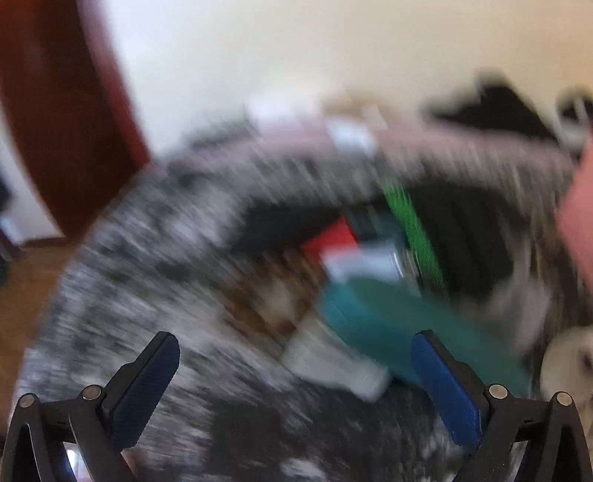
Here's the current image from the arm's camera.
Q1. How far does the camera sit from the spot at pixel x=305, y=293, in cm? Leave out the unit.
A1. 24.2

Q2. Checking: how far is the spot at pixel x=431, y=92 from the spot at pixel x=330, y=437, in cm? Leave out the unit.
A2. 70.5

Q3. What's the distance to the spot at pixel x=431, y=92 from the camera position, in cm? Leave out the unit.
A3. 45.5

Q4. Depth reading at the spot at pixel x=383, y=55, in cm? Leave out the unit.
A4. 42.3

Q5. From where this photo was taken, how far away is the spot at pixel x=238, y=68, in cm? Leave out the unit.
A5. 50.5

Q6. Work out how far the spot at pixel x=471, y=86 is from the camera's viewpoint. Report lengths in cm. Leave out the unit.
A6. 40.3

